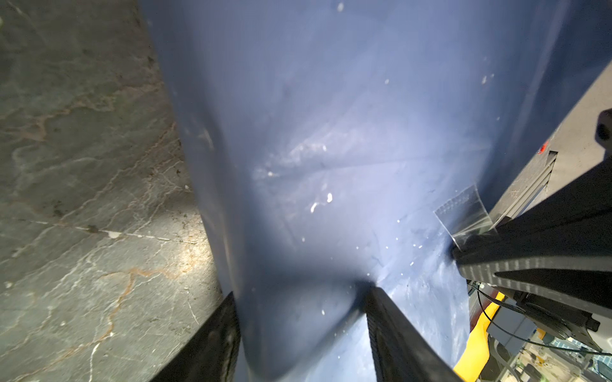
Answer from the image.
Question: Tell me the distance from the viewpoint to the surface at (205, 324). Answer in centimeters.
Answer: Roughly 7.2 cm.

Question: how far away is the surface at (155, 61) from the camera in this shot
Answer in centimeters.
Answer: Roughly 8.8 cm.

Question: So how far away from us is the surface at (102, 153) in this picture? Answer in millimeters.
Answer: Roughly 89 mm.

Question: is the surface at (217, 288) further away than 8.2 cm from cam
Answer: Yes.

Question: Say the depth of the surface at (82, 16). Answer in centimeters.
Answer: Roughly 7.5 cm.

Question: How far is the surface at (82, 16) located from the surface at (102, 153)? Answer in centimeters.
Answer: Roughly 4.6 cm.

